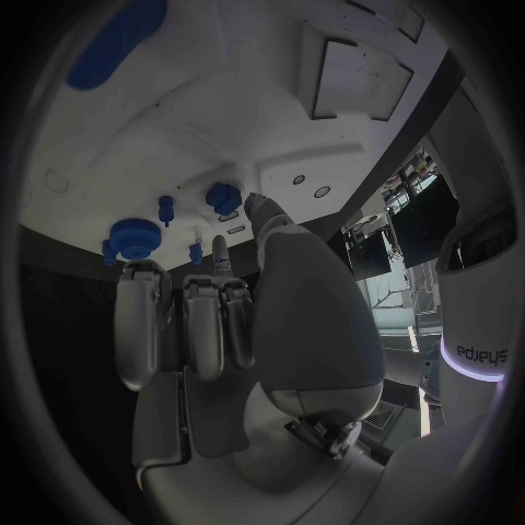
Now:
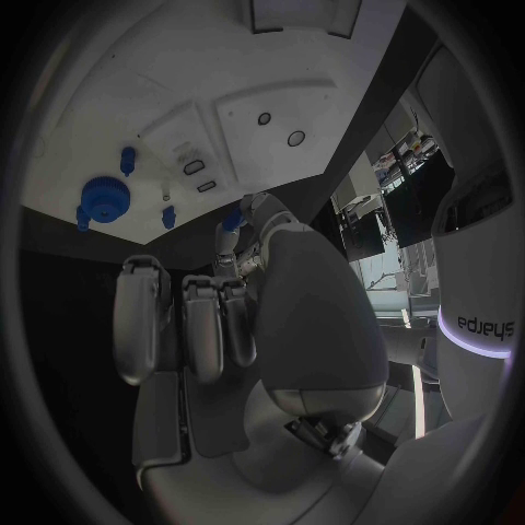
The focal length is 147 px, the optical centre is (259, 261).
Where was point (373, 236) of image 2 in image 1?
[379, 256]
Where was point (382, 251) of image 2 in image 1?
[388, 270]
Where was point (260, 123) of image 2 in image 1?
[295, 183]
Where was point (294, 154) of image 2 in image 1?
[317, 203]
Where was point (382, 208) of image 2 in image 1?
[387, 225]
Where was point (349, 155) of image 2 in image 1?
[363, 196]
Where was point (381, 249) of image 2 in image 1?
[387, 269]
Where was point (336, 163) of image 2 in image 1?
[351, 203]
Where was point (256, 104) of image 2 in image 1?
[294, 169]
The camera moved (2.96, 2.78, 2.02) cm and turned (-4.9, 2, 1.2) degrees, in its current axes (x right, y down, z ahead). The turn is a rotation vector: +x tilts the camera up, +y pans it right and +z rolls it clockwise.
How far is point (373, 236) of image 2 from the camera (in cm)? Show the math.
Same point in image 1: (379, 256)
Lens distortion: too large to triangulate
Depth ≈ 118.9 cm
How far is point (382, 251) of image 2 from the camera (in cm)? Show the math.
Same point in image 1: (388, 270)
Lens distortion: too large to triangulate
Depth ≈ 110.6 cm
